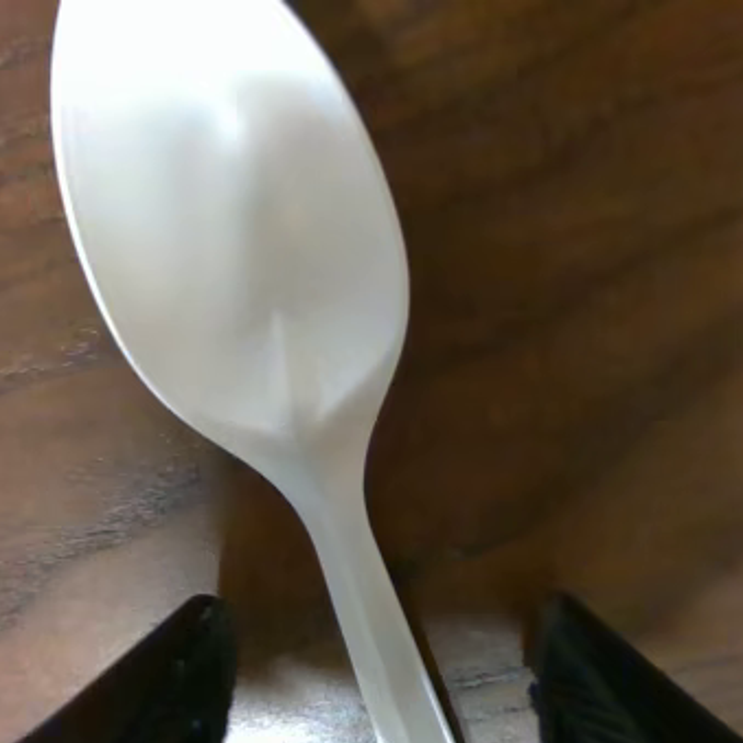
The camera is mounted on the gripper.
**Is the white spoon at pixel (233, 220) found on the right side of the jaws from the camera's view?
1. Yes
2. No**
2.

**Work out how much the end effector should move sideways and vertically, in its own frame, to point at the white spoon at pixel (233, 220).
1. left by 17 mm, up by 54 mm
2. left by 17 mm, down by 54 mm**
1.

